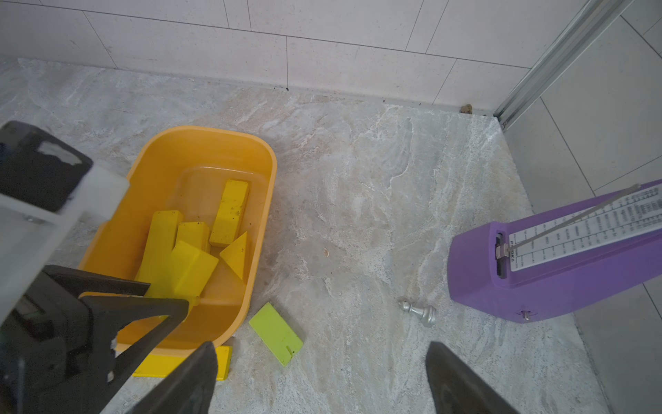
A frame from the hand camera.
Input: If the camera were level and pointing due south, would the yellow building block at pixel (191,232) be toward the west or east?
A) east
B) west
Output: A)
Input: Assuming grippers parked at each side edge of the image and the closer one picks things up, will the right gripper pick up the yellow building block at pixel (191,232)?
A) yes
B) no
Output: B)
